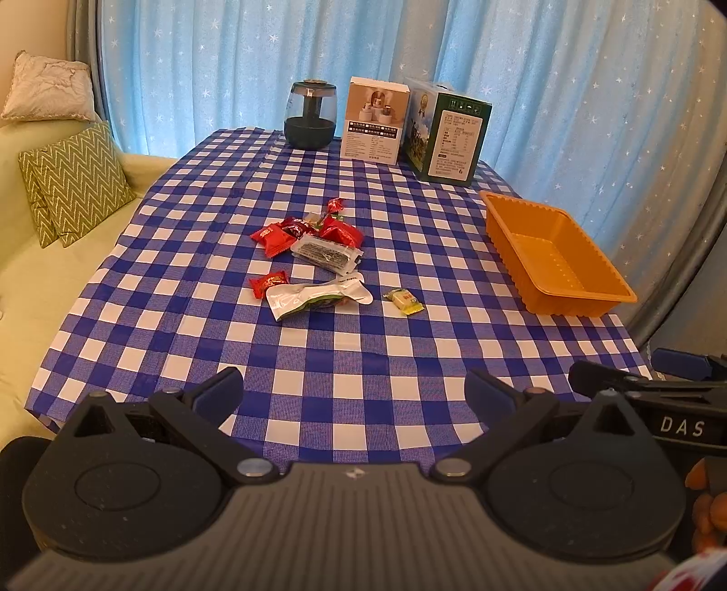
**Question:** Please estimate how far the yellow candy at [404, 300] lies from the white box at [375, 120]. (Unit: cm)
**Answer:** Roughly 48.1 centimeters

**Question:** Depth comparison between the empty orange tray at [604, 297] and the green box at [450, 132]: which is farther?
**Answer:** The green box

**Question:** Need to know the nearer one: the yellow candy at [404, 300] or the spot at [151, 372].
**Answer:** The spot at [151, 372]

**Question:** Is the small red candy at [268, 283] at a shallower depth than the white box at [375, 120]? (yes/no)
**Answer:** Yes

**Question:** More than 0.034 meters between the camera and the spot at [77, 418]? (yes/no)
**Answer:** Yes

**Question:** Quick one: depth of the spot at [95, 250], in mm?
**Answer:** Roughly 860 millimeters

